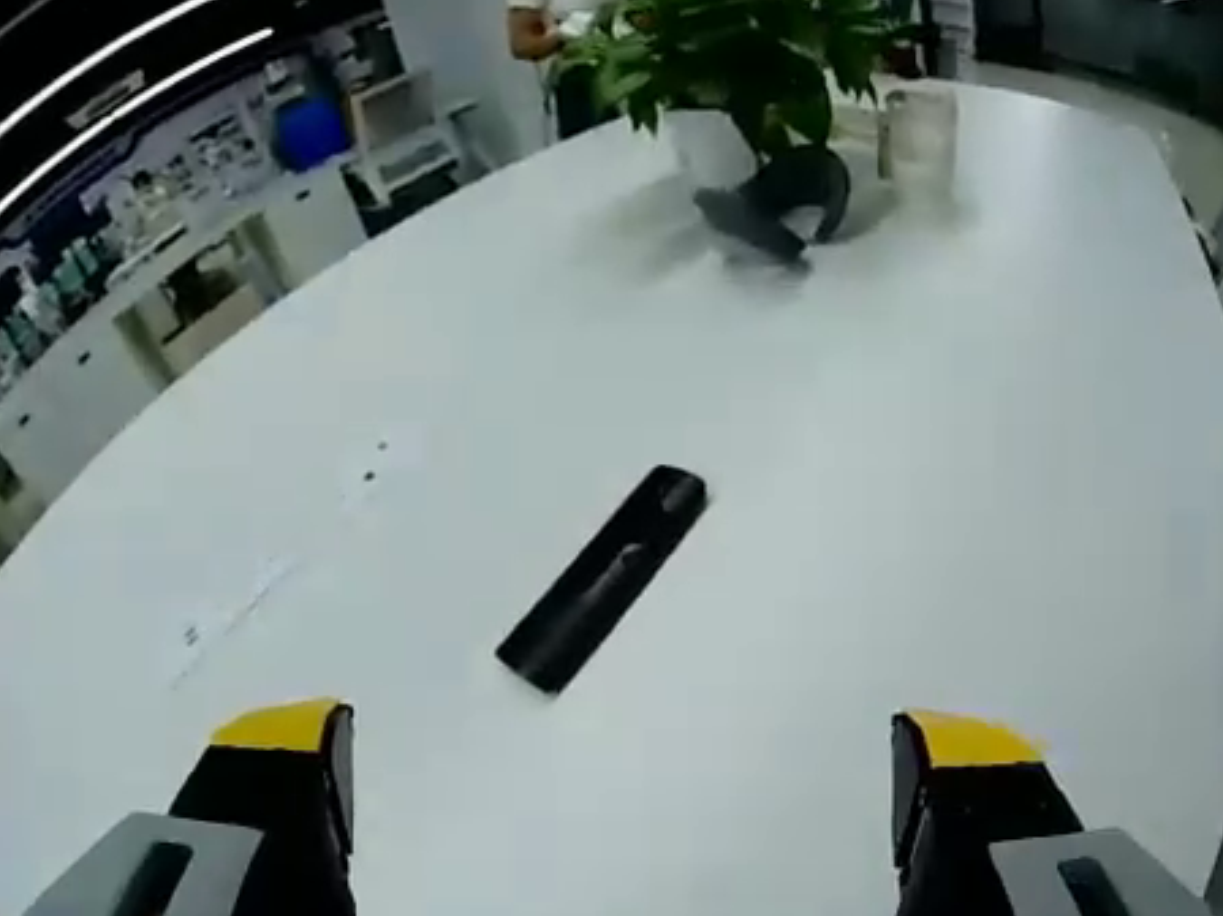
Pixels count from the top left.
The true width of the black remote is 38 millimeters.
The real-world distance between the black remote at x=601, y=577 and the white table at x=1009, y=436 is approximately 268 millimeters.
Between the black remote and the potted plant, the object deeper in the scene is the potted plant.
